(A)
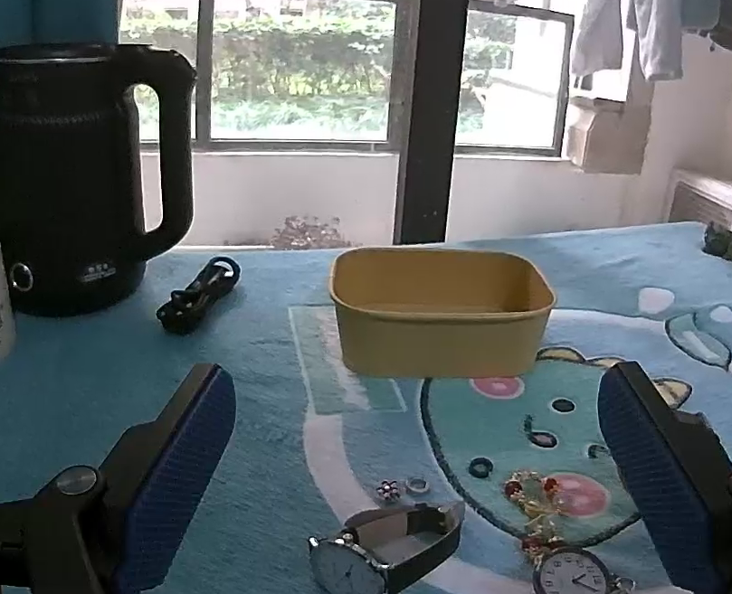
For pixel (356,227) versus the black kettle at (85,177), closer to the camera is the black kettle at (85,177).
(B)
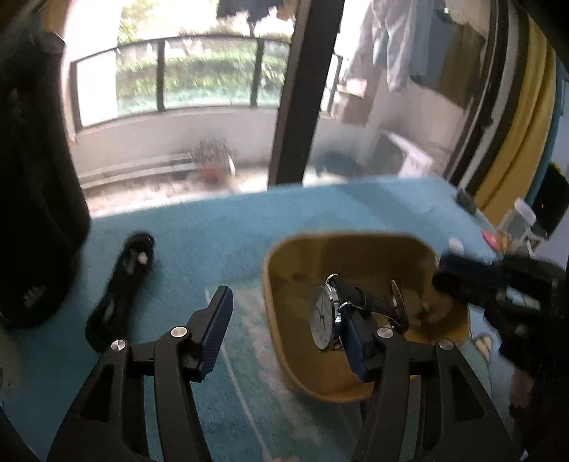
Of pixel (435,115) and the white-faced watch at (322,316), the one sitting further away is pixel (435,115).
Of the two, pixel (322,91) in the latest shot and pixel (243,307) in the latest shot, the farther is pixel (322,91) in the latest shot.
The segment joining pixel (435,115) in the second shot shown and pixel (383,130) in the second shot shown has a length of 625 mm.
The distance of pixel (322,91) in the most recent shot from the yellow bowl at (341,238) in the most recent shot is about 300 mm.
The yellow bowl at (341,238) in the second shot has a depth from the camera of 164 mm.
